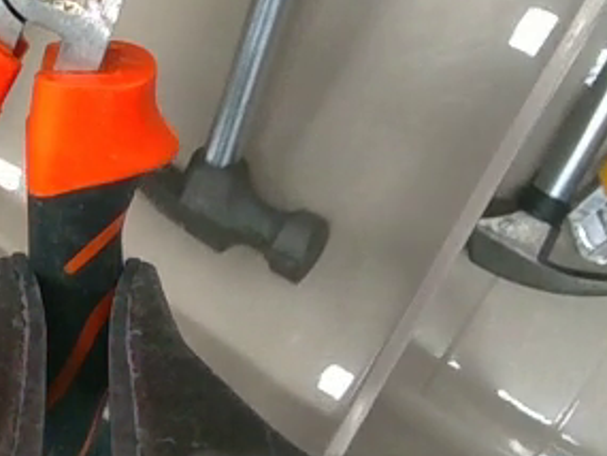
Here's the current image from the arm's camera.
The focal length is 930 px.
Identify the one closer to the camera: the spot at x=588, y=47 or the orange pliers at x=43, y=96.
The orange pliers at x=43, y=96
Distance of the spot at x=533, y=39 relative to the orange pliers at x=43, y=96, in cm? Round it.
14 centimeters
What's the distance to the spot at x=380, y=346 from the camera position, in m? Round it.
0.23 meters
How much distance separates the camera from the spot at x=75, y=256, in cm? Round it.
12 centimeters
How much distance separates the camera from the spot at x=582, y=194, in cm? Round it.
33 centimeters
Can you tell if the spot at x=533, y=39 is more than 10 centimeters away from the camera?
Yep
